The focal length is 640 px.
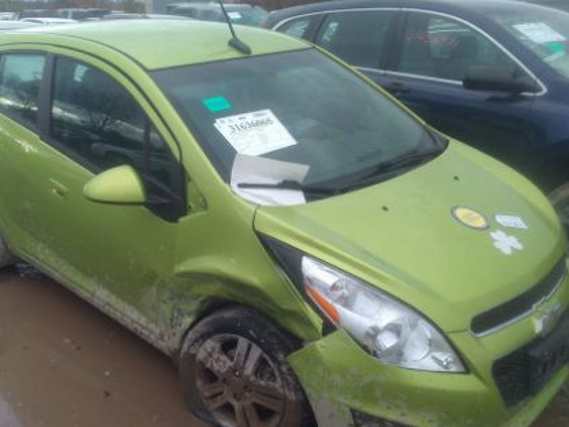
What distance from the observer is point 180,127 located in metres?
2.78

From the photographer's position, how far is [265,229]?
8.13ft

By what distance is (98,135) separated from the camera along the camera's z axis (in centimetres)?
315

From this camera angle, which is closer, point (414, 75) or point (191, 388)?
point (191, 388)

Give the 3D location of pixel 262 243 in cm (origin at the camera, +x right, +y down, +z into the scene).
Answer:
(-8, 12, 247)

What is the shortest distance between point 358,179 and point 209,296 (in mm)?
837

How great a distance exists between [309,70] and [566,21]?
2315mm

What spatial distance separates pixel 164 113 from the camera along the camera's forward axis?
2822mm

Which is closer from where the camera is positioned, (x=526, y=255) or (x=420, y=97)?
(x=526, y=255)

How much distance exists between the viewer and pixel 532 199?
3.17m

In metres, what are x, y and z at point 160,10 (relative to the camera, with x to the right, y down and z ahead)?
(-8.48, -13.81, 44.12)

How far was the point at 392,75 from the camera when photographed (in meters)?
4.86

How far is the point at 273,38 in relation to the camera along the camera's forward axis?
375 centimetres

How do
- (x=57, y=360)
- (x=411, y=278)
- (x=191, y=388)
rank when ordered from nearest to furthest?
(x=411, y=278) → (x=191, y=388) → (x=57, y=360)

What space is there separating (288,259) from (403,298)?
435 mm

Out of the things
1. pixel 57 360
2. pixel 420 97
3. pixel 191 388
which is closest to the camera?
pixel 191 388

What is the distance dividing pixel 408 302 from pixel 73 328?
2.25 metres

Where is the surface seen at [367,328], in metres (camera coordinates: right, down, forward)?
(0.29, 0.40, 2.26)

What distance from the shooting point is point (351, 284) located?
7.62 ft

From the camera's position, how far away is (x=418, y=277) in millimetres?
2351

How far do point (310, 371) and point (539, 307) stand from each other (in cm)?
95

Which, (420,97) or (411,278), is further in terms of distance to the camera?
(420,97)

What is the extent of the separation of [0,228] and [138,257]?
1.54m
